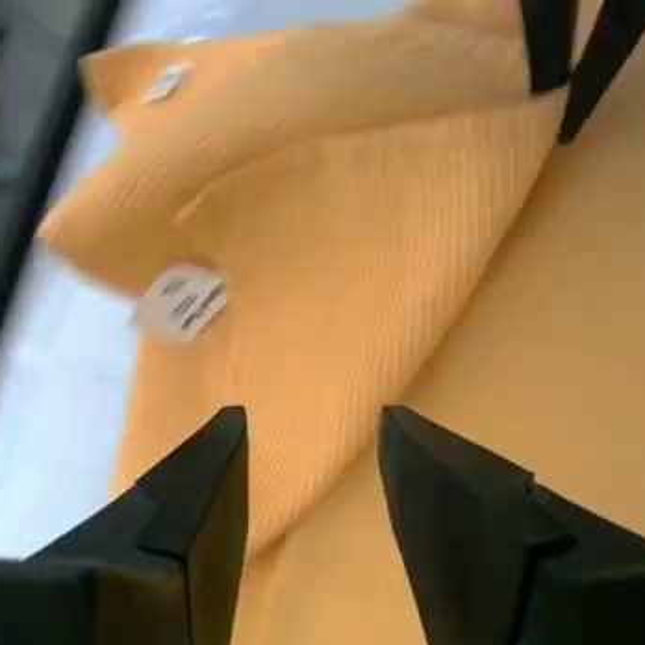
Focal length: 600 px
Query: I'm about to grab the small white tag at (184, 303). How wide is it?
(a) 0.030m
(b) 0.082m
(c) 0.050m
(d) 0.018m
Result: (a) 0.030m
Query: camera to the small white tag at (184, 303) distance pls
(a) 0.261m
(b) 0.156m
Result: (a) 0.261m
